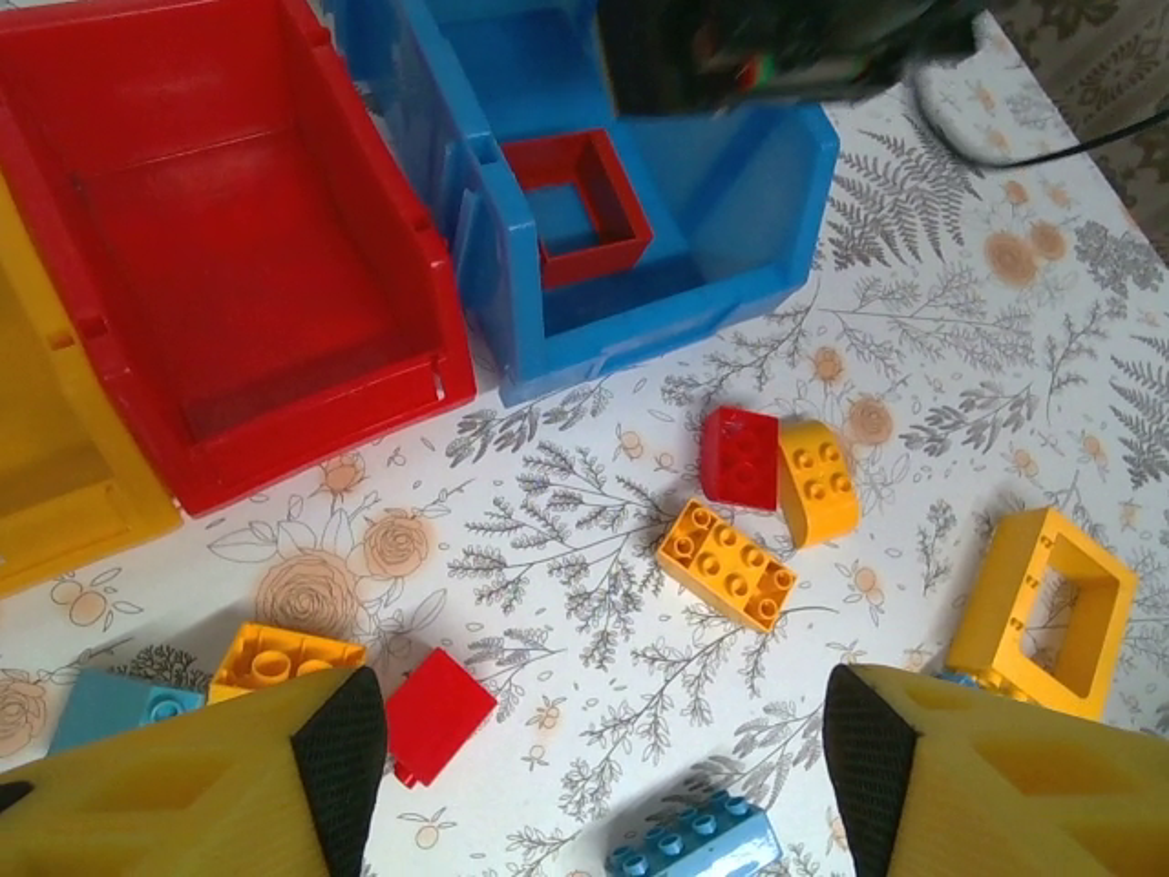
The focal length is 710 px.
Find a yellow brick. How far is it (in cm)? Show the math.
Position in the image: (704, 552)
Edge pixels: (671, 528), (780, 609)
Span in pixels = sqrt((780 - 671)^2 + (609 - 528)^2) = 136 px
Real span: about 6.0 cm
Distance = focal length * real span / span in pixels = 710 * 6.0 / 136 = 31.3 cm
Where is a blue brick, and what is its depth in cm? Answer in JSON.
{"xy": [106, 704], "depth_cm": 24.0}
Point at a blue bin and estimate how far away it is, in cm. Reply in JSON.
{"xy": [457, 108], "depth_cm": 24.5}
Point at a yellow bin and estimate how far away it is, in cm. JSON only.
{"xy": [83, 497], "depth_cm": 23.7}
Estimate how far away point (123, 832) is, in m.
0.058
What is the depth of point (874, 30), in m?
0.184
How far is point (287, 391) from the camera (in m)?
0.308
